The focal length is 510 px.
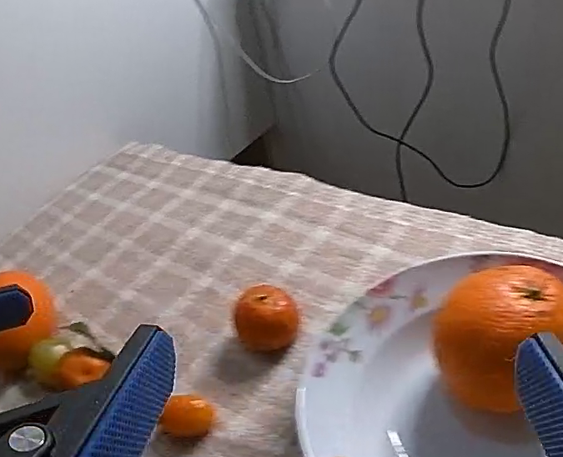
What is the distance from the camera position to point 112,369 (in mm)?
99

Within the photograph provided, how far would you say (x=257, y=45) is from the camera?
739mm

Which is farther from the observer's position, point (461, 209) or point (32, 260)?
point (461, 209)

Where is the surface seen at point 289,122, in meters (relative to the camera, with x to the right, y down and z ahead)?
(0.012, -0.166, 0.792)

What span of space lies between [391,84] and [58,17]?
1.355 feet

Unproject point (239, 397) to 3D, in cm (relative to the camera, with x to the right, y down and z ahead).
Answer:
(-2.5, 9.5, 27.9)

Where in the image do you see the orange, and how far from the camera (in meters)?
[493,330], 0.203 meters

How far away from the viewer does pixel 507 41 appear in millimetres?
509

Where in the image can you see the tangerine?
[265, 317]

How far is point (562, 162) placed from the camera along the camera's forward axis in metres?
0.558

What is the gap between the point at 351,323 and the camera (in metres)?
0.265

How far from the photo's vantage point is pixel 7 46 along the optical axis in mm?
451

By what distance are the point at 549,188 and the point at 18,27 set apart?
25.70 inches

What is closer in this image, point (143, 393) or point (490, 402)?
point (143, 393)

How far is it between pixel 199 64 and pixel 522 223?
1.618 ft

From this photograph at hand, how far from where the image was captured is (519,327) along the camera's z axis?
0.198 m

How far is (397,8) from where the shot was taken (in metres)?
0.558

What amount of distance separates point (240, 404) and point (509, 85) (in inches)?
18.67
